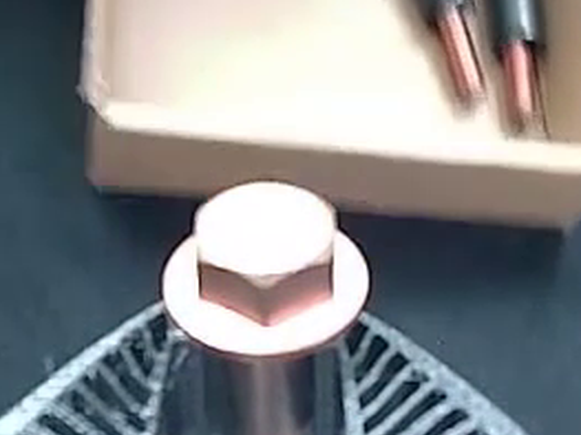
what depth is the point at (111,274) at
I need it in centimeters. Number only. 26.9
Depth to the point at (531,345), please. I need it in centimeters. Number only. 29.9
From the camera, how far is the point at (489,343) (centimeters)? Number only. 29.5
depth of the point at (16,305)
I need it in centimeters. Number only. 25.9
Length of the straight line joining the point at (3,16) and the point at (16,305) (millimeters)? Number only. 86
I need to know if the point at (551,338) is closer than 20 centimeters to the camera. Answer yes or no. No
